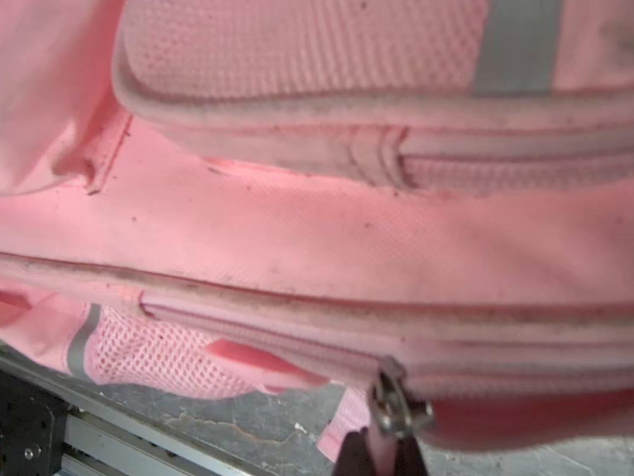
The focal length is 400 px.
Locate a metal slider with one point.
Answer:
(400, 409)

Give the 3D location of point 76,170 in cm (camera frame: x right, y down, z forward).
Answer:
(-8.1, -2.2, 15.3)

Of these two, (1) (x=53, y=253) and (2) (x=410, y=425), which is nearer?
(2) (x=410, y=425)

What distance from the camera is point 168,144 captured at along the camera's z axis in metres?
0.126

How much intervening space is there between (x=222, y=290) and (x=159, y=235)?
0.029 m

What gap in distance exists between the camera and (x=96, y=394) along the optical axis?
34.2 centimetres

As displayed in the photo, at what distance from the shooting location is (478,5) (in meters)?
0.060

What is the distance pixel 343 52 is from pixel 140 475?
34.0 cm

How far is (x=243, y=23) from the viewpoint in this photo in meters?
0.089

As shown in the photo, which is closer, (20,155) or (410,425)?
(410,425)

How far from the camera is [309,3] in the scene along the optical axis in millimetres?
78

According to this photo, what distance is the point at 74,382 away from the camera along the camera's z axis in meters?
0.348

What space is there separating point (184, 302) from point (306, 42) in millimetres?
78

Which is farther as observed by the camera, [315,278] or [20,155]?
[20,155]

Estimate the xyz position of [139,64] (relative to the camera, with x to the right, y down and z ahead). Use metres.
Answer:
(-0.043, -0.040, 0.107)

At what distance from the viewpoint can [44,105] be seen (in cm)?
14.5

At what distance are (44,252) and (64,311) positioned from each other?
0.039m

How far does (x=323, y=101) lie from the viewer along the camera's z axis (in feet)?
0.232
